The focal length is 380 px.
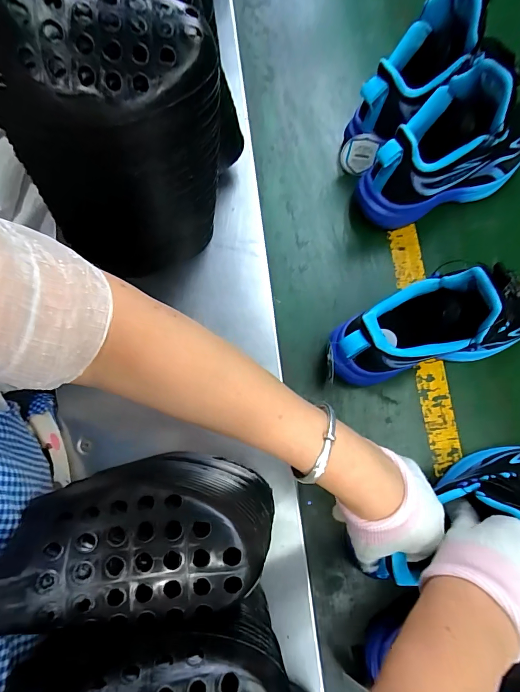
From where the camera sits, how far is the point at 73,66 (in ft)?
0.841

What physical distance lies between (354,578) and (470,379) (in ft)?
0.846

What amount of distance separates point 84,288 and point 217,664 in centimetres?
20.9

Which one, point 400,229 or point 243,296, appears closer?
point 243,296

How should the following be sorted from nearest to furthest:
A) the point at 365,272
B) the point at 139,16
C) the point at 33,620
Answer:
the point at 33,620
the point at 139,16
the point at 365,272

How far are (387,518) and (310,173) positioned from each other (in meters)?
0.423

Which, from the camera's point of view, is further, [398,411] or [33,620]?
[398,411]

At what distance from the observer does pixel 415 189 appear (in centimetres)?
42.9

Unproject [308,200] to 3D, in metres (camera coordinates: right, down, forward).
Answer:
(0.060, -0.174, 0.489)

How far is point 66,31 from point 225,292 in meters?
0.239

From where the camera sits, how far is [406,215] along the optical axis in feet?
1.515

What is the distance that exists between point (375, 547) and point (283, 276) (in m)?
0.311

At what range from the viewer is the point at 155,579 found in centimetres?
19.1

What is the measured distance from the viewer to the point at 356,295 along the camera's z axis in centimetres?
46.8

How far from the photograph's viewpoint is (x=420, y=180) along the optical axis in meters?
0.420

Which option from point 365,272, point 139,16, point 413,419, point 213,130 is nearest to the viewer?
point 139,16

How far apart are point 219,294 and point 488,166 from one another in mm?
336

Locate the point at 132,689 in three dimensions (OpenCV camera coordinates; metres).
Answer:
(-0.063, 0.169, 0.163)

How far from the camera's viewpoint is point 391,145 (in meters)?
0.390

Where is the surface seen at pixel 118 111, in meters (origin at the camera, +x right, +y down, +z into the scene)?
(-0.093, -0.151, 0.266)

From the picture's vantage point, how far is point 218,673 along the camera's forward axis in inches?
6.85

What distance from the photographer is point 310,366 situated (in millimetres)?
437

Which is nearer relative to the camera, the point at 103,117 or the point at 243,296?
the point at 103,117
